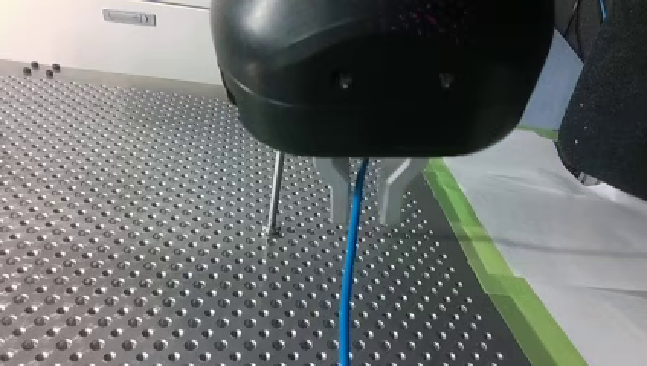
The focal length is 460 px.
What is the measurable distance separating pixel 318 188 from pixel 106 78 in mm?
407

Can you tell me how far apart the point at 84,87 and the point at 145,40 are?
0.53m

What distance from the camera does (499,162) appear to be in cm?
70.7

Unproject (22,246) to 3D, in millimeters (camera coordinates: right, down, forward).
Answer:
(-248, 40, 376)

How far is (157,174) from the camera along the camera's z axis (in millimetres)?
499

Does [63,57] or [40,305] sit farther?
[63,57]

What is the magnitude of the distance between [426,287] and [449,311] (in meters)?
0.03

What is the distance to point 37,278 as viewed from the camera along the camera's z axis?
34.9 cm

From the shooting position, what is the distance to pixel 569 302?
439mm

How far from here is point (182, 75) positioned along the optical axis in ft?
3.87

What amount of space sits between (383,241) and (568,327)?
17.9 centimetres

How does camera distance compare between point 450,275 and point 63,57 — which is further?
point 63,57

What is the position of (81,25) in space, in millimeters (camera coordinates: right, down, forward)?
(-582, -406, 1096)

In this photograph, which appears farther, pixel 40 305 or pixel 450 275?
pixel 450 275

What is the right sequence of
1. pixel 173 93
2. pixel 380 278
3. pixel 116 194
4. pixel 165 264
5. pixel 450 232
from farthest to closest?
pixel 173 93 > pixel 450 232 > pixel 116 194 > pixel 380 278 > pixel 165 264

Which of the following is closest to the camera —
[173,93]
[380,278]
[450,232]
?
[380,278]

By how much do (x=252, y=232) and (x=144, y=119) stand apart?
27.5cm

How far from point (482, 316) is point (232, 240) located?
0.23 metres

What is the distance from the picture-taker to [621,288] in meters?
0.48

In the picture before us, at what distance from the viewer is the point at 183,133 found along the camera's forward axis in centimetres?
59.4

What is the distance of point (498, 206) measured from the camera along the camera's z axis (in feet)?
1.91

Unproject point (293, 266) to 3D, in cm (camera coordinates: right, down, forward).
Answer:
(-3.1, 6.1, 40.9)

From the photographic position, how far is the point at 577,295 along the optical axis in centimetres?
45.1
